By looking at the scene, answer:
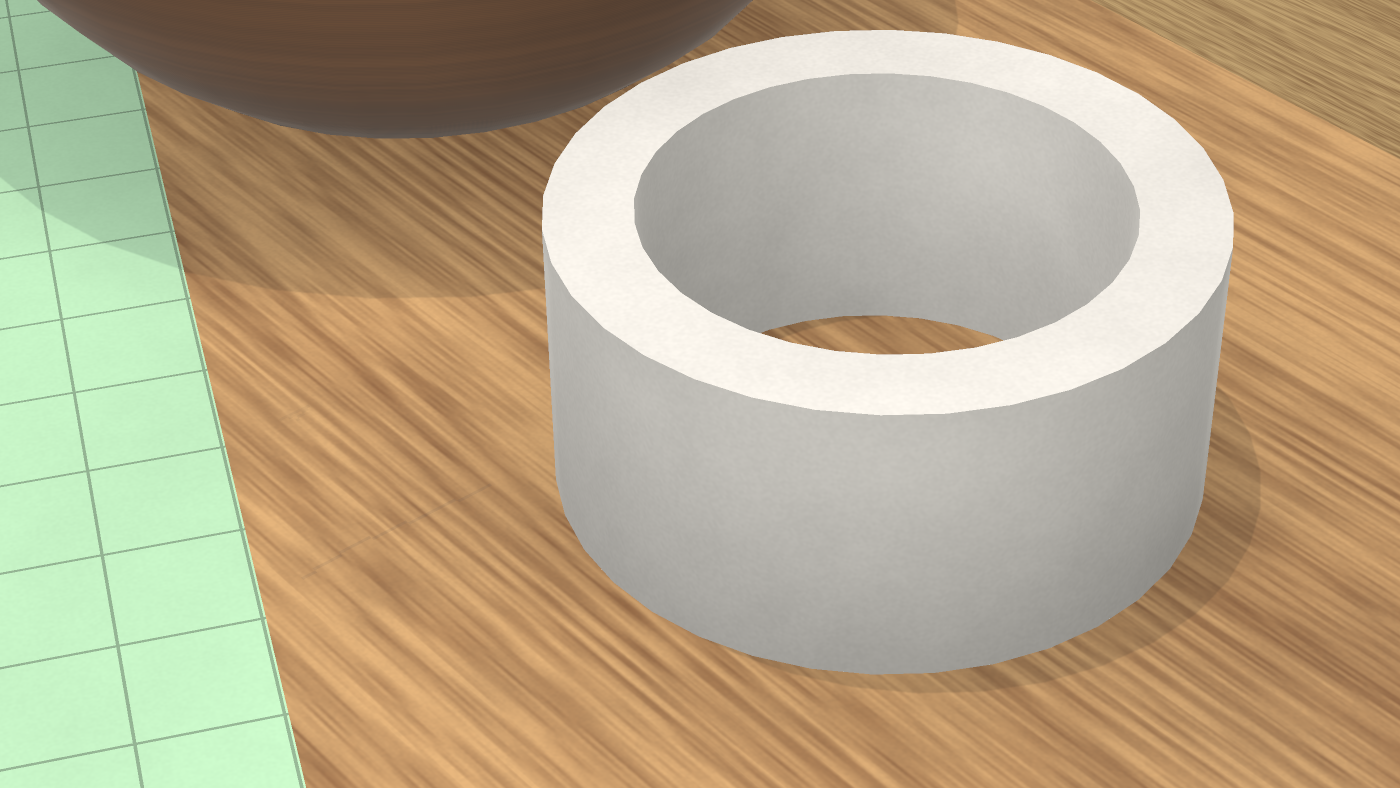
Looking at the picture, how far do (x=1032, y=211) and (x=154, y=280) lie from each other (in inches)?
6.06

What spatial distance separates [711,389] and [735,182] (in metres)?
0.077

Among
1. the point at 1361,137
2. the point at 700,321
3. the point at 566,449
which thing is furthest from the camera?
the point at 1361,137

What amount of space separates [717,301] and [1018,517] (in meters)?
0.089

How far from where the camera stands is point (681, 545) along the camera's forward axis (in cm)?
41.9

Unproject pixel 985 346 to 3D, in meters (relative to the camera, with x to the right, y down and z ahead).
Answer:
(0.040, -0.007, 0.403)

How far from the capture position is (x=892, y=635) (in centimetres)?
41.5

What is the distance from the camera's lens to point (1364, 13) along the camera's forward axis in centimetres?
178.1

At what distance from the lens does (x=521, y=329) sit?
1.605 ft

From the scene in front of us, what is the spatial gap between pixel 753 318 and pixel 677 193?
37 millimetres

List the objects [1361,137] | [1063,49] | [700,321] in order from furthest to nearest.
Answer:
[1361,137]
[1063,49]
[700,321]

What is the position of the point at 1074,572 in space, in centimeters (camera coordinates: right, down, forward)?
(5.4, 2.6, 41.7)

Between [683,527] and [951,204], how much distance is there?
8.9 centimetres

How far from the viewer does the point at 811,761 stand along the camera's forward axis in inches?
15.98

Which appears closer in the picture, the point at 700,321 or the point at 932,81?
the point at 700,321

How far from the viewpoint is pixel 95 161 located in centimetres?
53.3

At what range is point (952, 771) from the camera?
15.90 inches

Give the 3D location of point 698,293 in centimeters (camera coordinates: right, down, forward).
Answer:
(0.0, -1.7, 47.2)

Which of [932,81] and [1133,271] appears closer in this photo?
[1133,271]

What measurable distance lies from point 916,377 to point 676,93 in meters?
0.083

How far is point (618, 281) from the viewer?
41.7cm

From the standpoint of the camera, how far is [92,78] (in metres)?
0.556

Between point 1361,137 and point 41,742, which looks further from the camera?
point 1361,137
